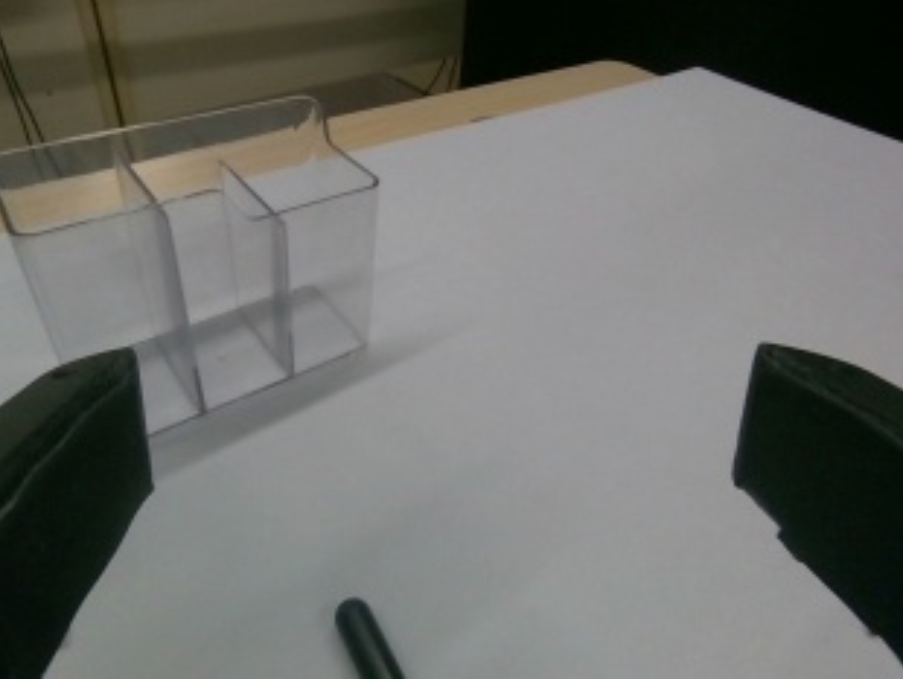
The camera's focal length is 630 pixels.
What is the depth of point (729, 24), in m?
1.069
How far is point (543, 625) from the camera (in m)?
0.203
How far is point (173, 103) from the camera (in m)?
1.457
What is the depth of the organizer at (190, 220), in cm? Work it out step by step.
True size ≈ 12.7 cm
Opposite edges: (40, 307), (375, 179)
Size in the image = √((375 - 40)² + (307 - 179)²) = 359 px
Distance from the camera = focal length · true size / size in the image = 630 · 12.7 / 359 = 22.3 cm
